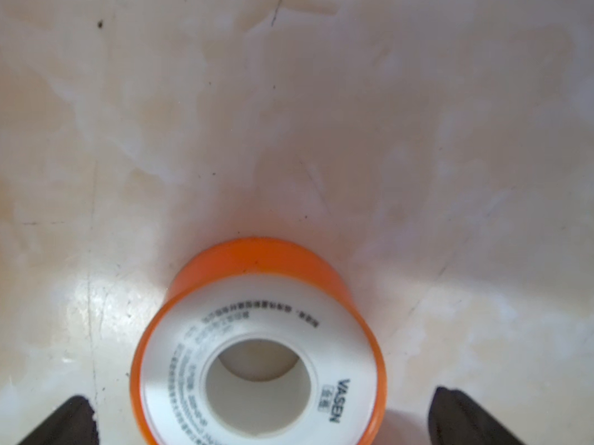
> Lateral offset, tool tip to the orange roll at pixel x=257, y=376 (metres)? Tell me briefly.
0.004 metres left, more or less.
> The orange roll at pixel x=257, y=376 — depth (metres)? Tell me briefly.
0.134 metres or so.
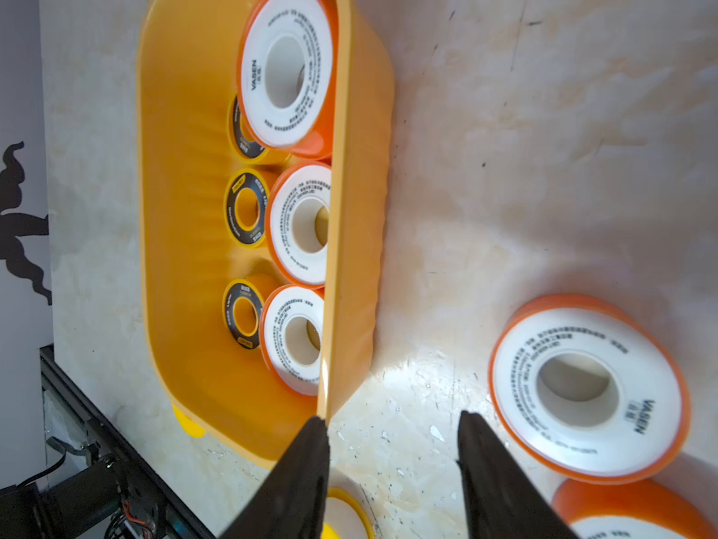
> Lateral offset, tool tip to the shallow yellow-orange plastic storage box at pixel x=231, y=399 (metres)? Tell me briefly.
0.111 metres left, more or less.
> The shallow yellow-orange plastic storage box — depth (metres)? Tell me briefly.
0.204 metres or so.
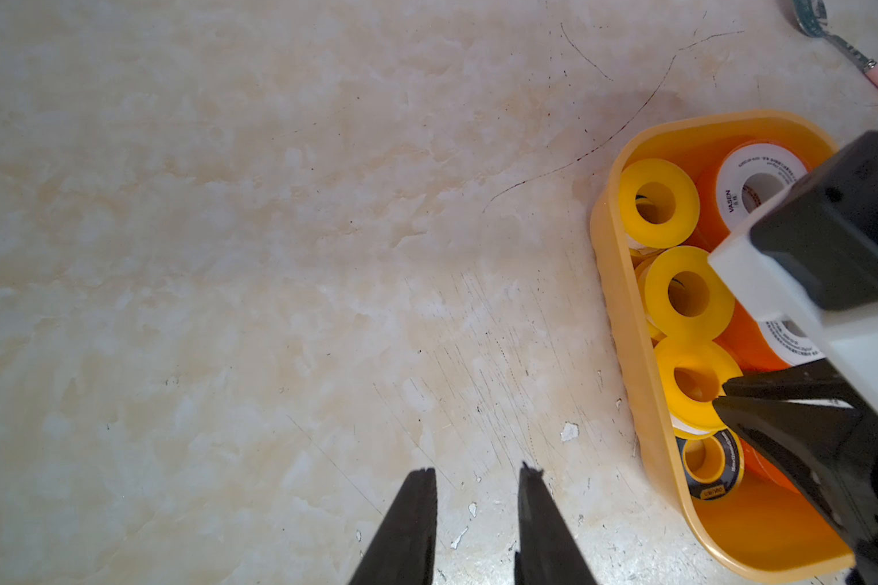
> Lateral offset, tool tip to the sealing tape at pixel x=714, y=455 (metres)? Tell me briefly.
0.159 metres right, more or less.
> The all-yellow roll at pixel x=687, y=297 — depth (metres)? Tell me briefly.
0.255 metres or so.
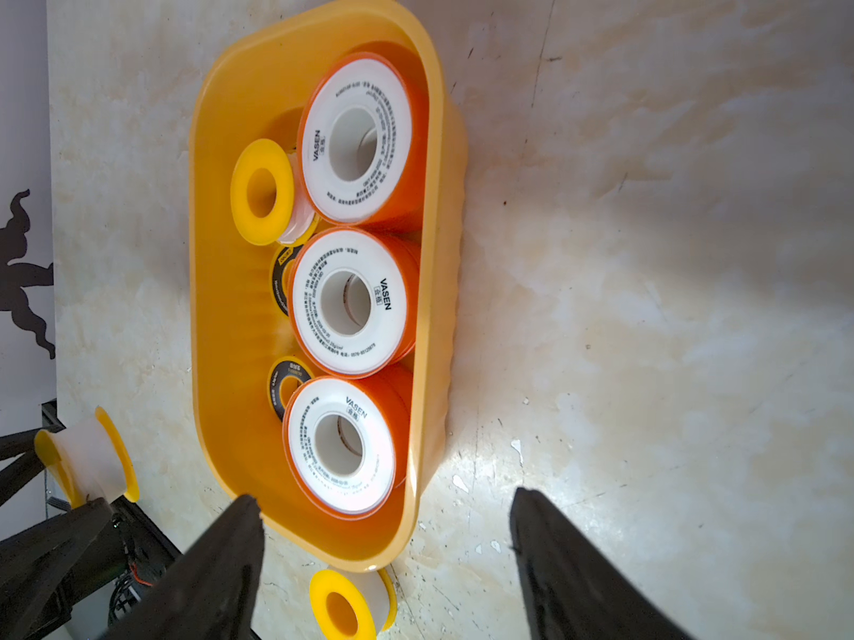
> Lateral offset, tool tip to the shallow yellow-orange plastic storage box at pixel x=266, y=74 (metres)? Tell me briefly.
0.070 metres left, more or less.
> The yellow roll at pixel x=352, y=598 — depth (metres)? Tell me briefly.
0.234 metres or so.
